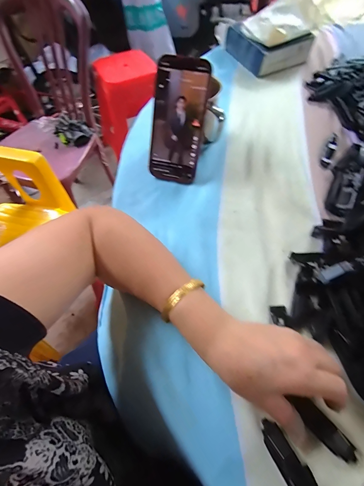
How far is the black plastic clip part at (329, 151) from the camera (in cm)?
42.3
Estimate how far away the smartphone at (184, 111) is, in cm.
37.1
